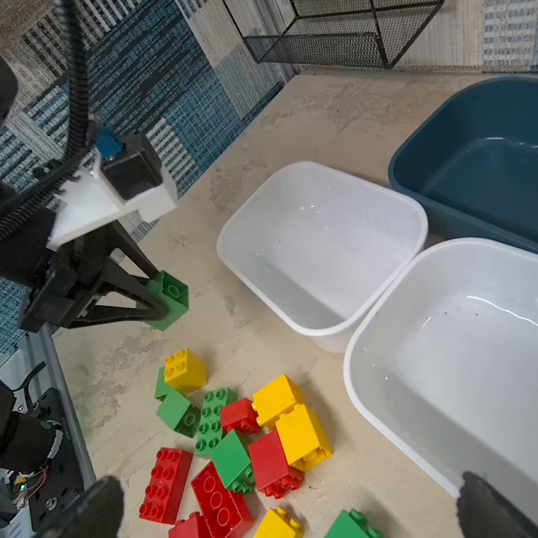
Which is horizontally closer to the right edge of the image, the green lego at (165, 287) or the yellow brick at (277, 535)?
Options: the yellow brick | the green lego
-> the yellow brick
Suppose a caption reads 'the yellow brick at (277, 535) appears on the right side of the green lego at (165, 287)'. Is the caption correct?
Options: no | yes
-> yes
